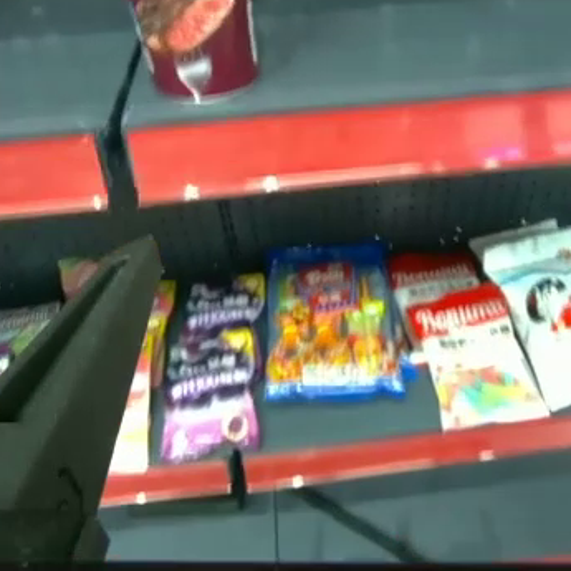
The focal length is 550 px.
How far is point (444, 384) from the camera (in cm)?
62.3
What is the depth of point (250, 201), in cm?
70.5
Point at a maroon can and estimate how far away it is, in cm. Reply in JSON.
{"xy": [191, 7], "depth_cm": 27.3}
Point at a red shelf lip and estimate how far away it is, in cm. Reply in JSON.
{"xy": [374, 143], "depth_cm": 30.6}
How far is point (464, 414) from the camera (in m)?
0.608
